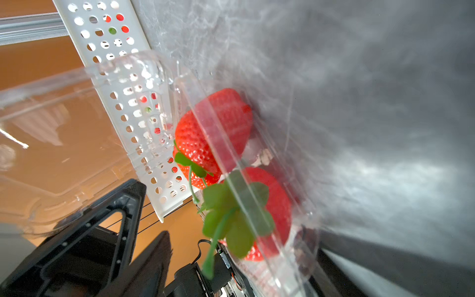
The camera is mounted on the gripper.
How far ahead of your fingertips is the red strawberry seen at (x=233, y=111), counting only the way the gripper faces (meters)? Reply in plain English. The along-axis distance from the fingertips to the red strawberry seen at (x=233, y=111) works out to 0.019 m.
Is my end effector aligned on the red strawberry seen at (x=233, y=111) inside 0.04 m? no
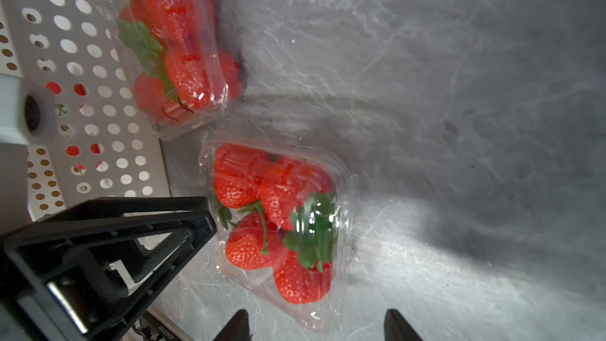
How far ahead of your fingertips is the strawberry-filled clamshell seen at (x=280, y=188), counting only the way the gripper faces (meters)? Reply in plain English. The along-axis distance from the fingertips to the strawberry-filled clamshell seen at (x=280, y=188) works out to 0.050 m.
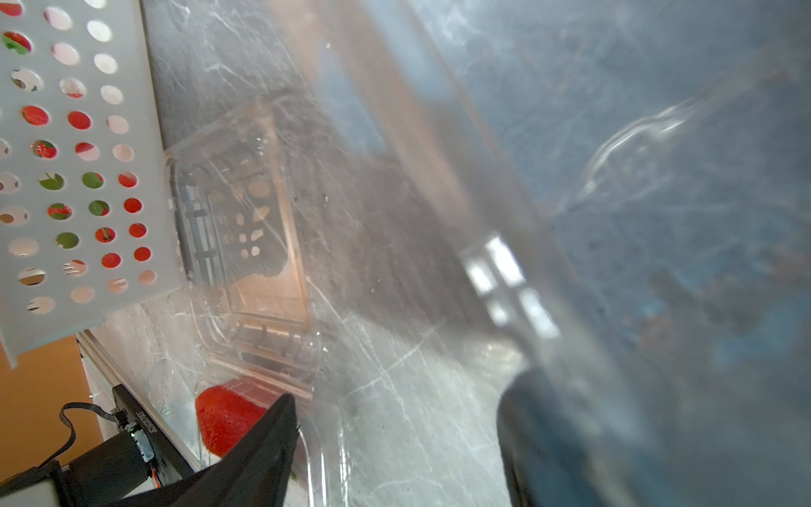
How far ahead of your fingertips is the white perforated basket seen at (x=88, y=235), counting only the way the gripper faces (meters)? Reply in plain English. The along-axis distance from the fingertips to the white perforated basket works out to 0.083 m.
